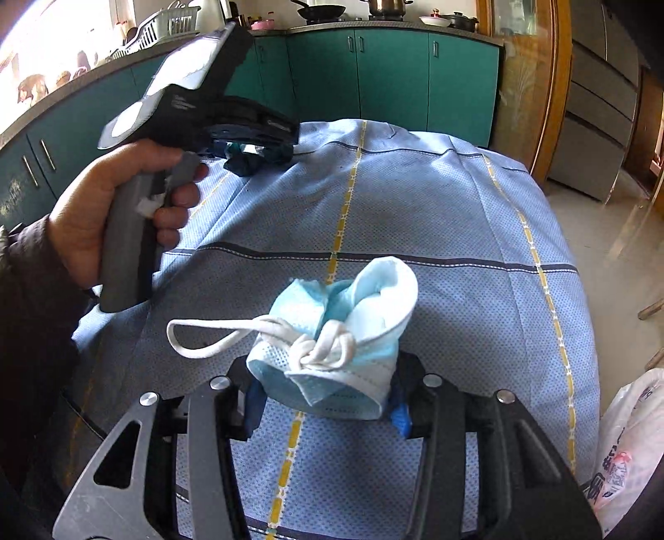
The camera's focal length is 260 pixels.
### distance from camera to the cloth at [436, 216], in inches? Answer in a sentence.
Along the camera's viewing axis, the cloth at [436, 216] is 7.3 inches out.

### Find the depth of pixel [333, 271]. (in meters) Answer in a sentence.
The estimated depth of pixel [333, 271] from the camera is 0.160 meters.

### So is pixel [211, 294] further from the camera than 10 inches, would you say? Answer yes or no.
No

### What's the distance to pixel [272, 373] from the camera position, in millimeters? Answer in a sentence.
The estimated depth of pixel [272, 373] from the camera is 80 millimeters.

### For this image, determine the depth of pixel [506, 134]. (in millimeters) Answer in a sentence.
Pixel [506, 134] lies at roughly 990 millimeters from the camera.

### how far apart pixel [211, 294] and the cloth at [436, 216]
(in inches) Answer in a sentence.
The direct distance between pixel [211, 294] and the cloth at [436, 216] works out to 6.9 inches.

